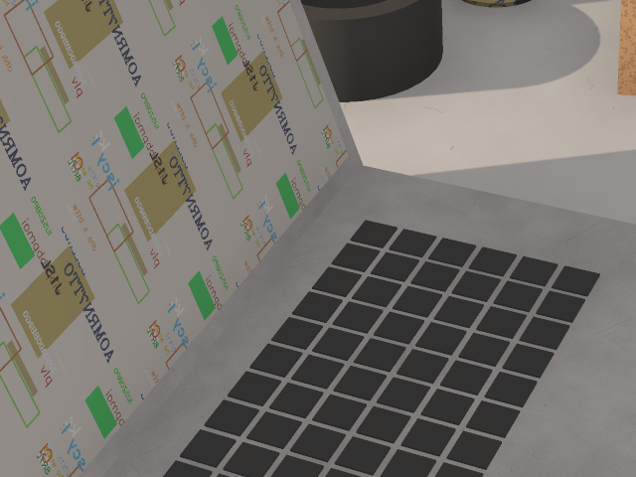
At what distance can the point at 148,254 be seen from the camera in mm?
690

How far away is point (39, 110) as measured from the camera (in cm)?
64.1

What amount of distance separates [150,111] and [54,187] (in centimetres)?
6.6

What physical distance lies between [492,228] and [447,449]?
0.146 meters

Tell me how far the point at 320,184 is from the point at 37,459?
0.722ft

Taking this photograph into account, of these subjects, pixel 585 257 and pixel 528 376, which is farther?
pixel 585 257

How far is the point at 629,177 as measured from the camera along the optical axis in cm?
82.3

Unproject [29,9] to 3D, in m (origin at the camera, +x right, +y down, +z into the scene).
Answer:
(-0.106, -0.084, 0.639)

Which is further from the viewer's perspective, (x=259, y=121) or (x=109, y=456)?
(x=259, y=121)

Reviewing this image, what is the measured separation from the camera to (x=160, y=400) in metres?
0.693

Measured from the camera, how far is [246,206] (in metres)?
0.747

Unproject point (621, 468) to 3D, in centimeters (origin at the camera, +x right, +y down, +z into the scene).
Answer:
(11.3, 8.6, 64.7)

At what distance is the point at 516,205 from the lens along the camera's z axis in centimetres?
79.0

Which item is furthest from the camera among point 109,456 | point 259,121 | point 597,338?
point 259,121

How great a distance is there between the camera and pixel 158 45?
702mm

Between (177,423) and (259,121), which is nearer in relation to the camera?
(177,423)

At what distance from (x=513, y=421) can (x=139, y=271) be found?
0.516ft

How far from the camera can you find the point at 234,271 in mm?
737

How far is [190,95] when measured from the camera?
2.354 ft

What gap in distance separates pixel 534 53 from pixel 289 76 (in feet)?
0.641

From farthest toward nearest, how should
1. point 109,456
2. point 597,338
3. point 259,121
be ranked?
point 259,121
point 597,338
point 109,456

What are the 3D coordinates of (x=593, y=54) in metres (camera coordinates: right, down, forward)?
(0.146, -0.098, 0.919)
